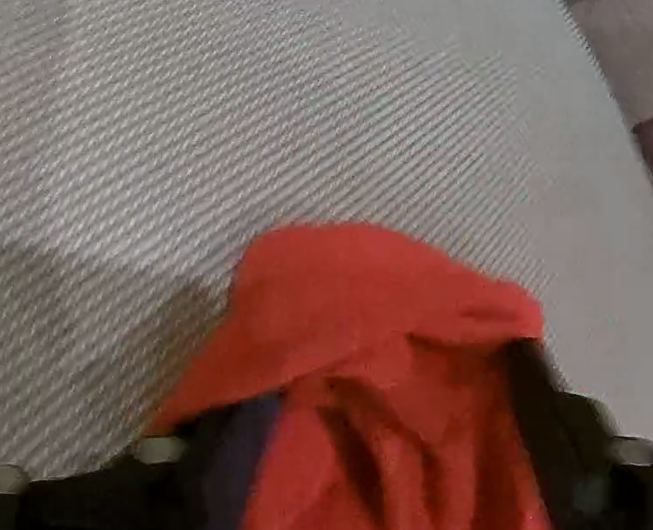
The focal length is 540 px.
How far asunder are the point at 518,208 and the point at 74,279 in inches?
5.52

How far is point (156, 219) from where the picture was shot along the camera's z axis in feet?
0.37

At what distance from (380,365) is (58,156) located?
83mm

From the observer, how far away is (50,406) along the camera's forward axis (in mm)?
96

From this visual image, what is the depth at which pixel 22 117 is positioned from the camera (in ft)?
0.32

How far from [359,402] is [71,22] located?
0.11 meters

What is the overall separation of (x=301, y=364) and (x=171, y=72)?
2.91 inches

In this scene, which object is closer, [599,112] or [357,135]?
[357,135]

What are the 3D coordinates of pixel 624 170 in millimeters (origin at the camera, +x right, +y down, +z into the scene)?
(139, -42, 219)

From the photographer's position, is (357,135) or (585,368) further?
(585,368)

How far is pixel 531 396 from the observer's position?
0.307ft

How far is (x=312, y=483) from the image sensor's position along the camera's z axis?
11.5cm

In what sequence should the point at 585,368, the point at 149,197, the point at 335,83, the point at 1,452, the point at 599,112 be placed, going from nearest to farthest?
the point at 1,452 < the point at 149,197 < the point at 335,83 < the point at 585,368 < the point at 599,112

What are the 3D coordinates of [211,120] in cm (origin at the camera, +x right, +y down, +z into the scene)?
(-2.8, -3.4, 12.2)

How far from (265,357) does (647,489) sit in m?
0.07

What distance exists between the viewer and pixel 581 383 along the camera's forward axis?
17.8 centimetres

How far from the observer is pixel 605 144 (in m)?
0.21

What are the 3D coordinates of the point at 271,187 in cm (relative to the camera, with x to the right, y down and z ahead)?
(-1.4, -1.9, 12.8)

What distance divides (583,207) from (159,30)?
0.17 meters

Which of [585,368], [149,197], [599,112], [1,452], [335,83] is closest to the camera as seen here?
[1,452]

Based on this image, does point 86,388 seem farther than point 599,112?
No

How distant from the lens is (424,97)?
0.521 feet

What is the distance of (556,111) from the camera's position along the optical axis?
19.6cm
